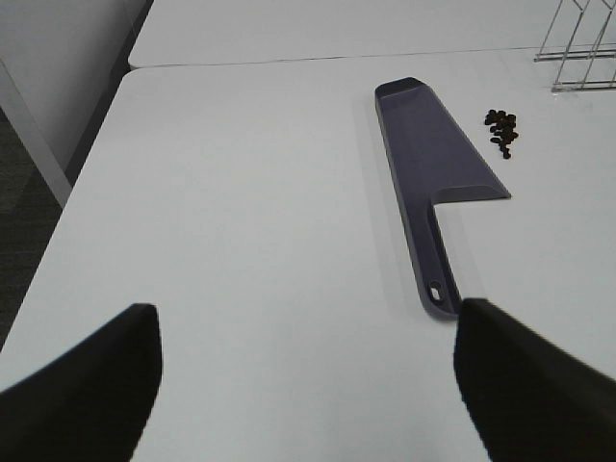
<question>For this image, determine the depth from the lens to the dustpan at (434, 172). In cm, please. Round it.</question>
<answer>50 centimeters.</answer>
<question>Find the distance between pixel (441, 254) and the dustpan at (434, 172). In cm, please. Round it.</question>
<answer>11 centimeters.</answer>
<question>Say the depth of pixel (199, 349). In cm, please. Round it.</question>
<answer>39 centimeters.</answer>
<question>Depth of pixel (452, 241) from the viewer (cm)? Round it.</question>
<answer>45 centimeters.</answer>
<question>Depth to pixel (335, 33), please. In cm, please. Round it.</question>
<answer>72 centimeters.</answer>
